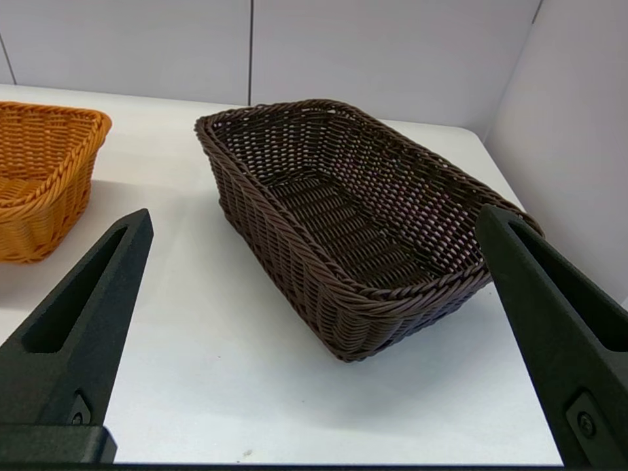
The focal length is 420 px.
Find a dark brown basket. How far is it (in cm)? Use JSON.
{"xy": [351, 216], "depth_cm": 45.2}
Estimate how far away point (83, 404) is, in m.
0.08
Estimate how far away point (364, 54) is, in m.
0.61
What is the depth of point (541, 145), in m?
0.53
